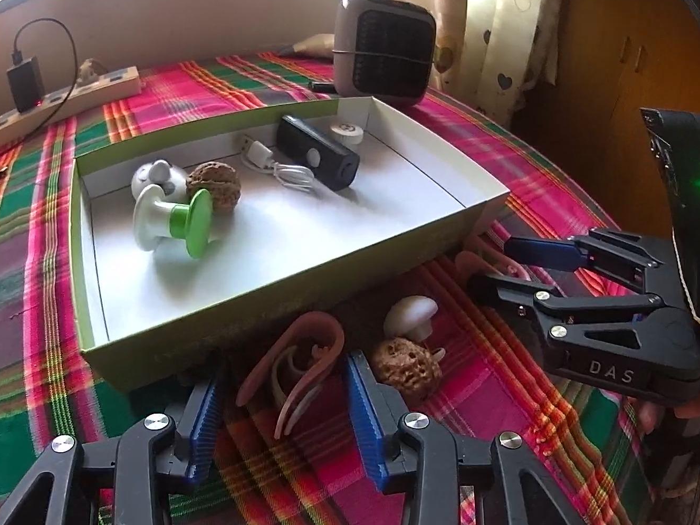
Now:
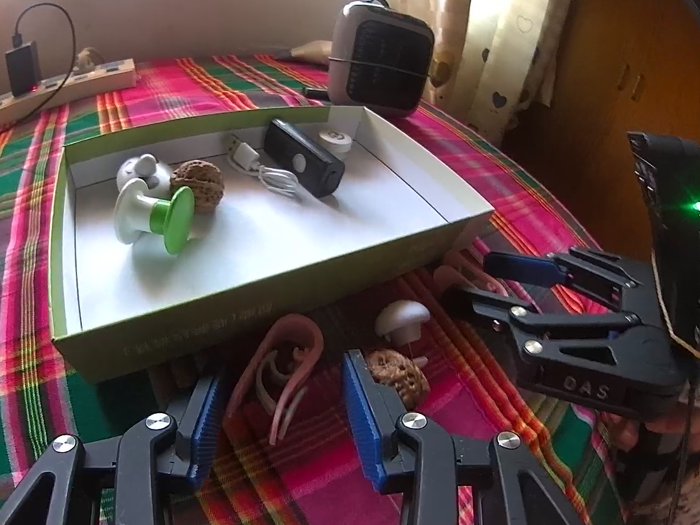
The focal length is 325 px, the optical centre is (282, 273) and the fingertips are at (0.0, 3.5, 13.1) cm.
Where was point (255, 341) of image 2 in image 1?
[271, 340]
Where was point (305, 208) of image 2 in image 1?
[323, 202]
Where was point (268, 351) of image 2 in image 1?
[283, 349]
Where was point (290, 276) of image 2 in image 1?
[315, 272]
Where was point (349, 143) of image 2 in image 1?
[361, 134]
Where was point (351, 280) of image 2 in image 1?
[374, 272]
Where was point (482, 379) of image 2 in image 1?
[509, 363]
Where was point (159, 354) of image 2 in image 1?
[189, 358]
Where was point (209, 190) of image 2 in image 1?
[226, 191]
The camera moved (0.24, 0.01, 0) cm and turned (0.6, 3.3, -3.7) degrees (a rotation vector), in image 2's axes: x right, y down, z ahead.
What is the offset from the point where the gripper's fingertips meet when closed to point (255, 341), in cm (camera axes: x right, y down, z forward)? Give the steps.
In image 1: (271, 340)
Lens distortion: small
Without the rotation = (271, 340) rotated by (-0.6, -3.3, 3.7) degrees = (248, 342)
Disparity in x = 248 - 255 = -7 px, too small to triangulate
Depth by eye ~ 13.5 cm
Right of the camera = (x - centre x) * depth / focal length = (255 - 282) * 13.5 / 325 = -1.1 cm
Down from the camera = (y - centre y) * depth / focal length = (341 - 273) * 13.5 / 325 = 2.8 cm
Offset = (right, down, depth) - fingertips = (-1.1, 2.8, 13.5) - (0.0, 3.5, 13.1) = (-1.1, -0.7, 0.4) cm
Between the fingers? maybe
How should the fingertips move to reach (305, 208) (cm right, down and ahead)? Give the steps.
In image 1: (323, 202)
Lens distortion: small
Without the rotation = (323, 202) rotated by (-0.6, -3.3, 3.7) degrees = (308, 208)
Disparity in x = 308 - 305 = 3 px, too small to triangulate
Depth by eye ~ 19.7 cm
Right of the camera = (x - centre x) * depth / focal length = (305 - 282) * 19.7 / 325 = 1.4 cm
Down from the camera = (y - centre y) * depth / focal length = (208 - 273) * 19.7 / 325 = -3.9 cm
Offset = (right, down, depth) - fingertips = (1.4, -3.9, 19.7) - (0.0, 3.5, 13.1) = (1.4, -7.4, 6.6) cm
Between the fingers? no
